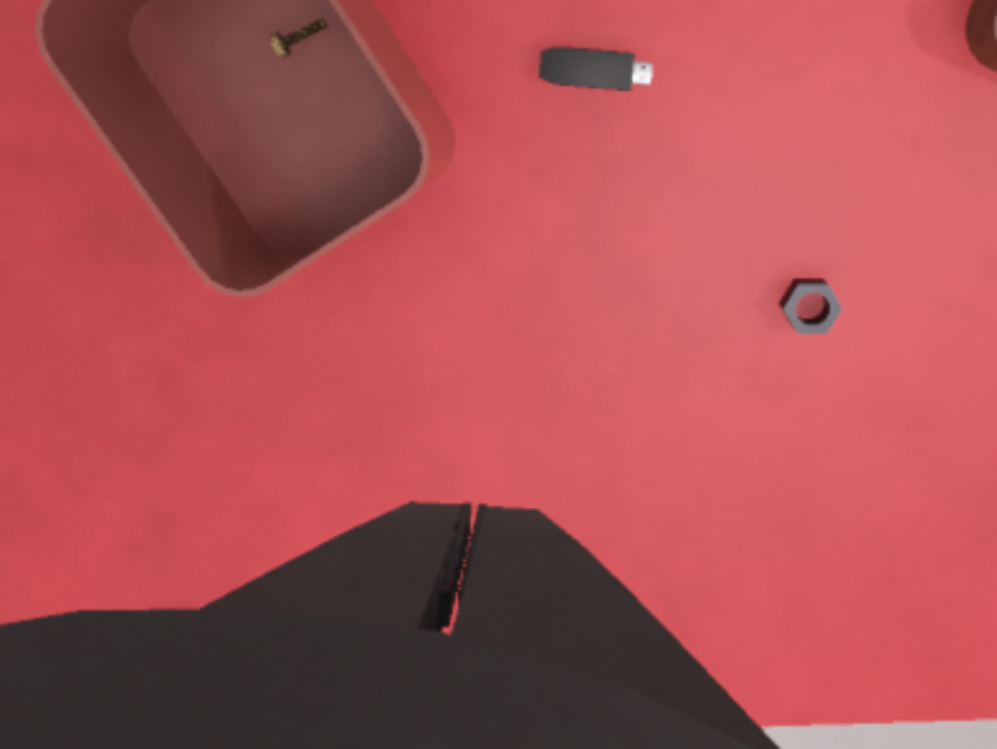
Determine whether the spot at pixel [11, 203] is positioned to the right of the gripper in the frame. Format: JSON
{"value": false}
Determine whether the nut is positioned to the right of the gripper in the frame. Format: JSON
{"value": true}
Determine whether the plug is positioned to the right of the gripper in the frame. Format: JSON
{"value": true}
Determine whether the bolt is positioned to the right of the gripper in the frame. Format: JSON
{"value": false}
Determine whether the bin at [229, 97] is positioned to the right of the gripper in the frame. Format: JSON
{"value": false}
How far forward is the nut, measured from the fingertips along where the gripper points? Use cm. Roughly is fine. Format: JSON
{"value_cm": 26}
Still short of the bin at [229, 97] after the jaws advance 17 centimetres straight ahead? Format: JSON
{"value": true}
